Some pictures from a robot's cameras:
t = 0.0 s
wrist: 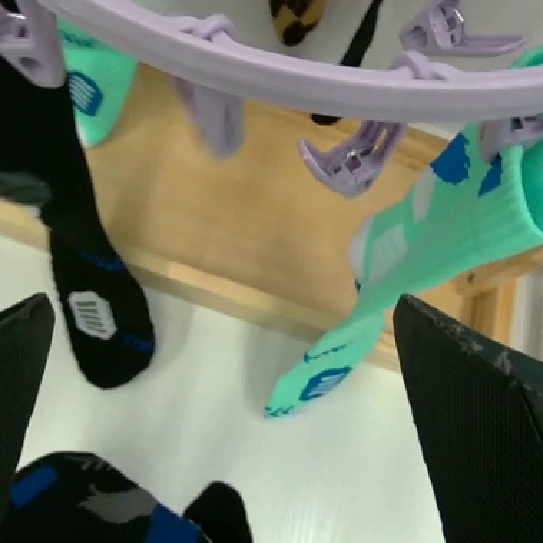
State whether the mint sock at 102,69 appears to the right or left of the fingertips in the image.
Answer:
left
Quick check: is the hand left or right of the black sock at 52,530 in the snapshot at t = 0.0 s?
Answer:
right
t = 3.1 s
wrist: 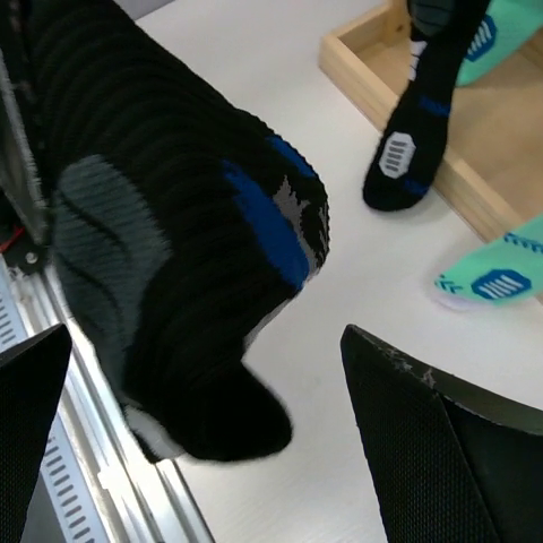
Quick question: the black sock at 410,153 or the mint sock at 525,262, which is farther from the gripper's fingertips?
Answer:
black sock
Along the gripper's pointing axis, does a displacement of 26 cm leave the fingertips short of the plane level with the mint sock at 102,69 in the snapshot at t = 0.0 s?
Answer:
Yes
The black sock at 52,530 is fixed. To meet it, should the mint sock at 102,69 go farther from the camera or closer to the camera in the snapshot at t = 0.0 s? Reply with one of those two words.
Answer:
closer
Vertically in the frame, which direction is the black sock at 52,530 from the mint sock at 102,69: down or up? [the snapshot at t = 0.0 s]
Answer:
down
